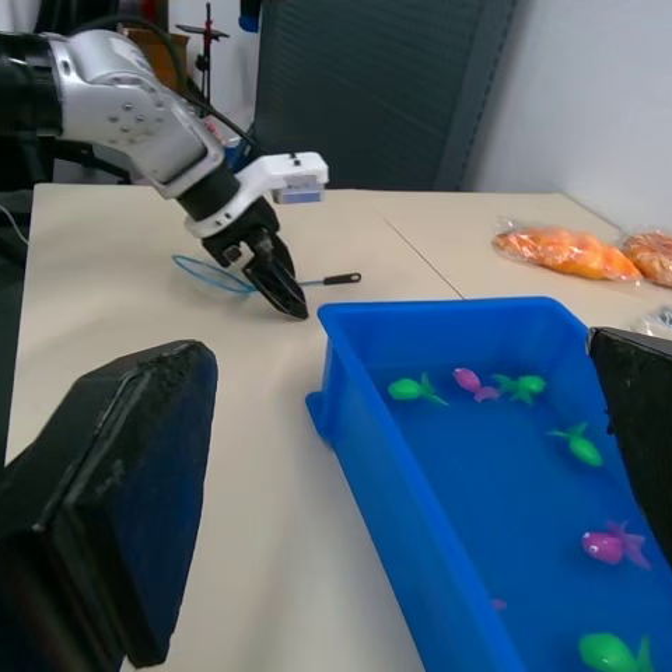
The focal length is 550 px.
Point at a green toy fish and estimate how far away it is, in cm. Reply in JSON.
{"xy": [604, 651], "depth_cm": 24.6}
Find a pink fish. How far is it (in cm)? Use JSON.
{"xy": [464, 377], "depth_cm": 40.7}
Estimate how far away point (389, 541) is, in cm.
27.3
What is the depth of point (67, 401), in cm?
6.8
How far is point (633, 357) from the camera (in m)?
0.084
